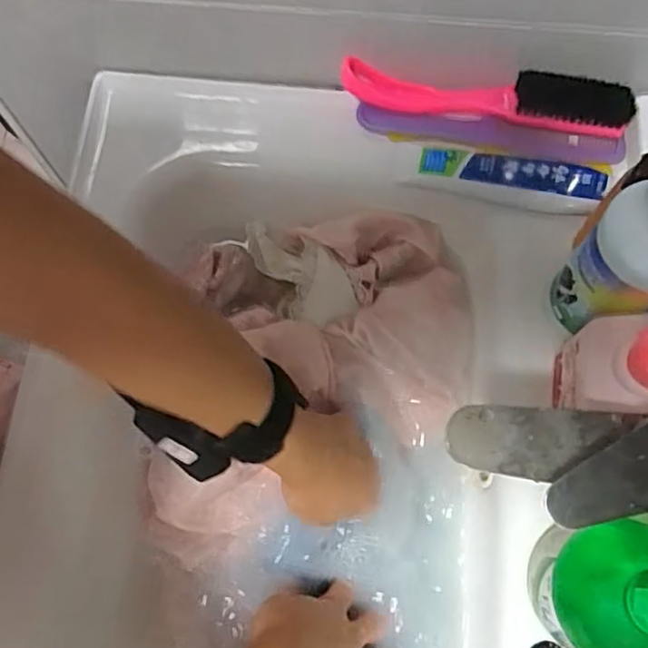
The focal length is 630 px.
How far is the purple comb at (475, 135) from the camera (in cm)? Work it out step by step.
Edge pixels: (357, 116), (626, 154)
Physical size across the line of sight: about 22.1 cm
Apparent size = sqrt((626 - 357)^2 + (154 - 116)^2) = 272 px
Depth = focal length * physical size / apparent size = 630 * 22.1 / 272 = 51.2 cm
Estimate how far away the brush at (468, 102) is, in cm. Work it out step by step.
Edge pixels: (339, 77), (624, 128)
Physical size across the line of sight: about 23.0 cm
Apparent size = sqrt((624 - 339)^2 + (128 - 77)^2) = 290 px
Depth = focal length * physical size / apparent size = 630 * 23.0 / 290 = 50.0 cm
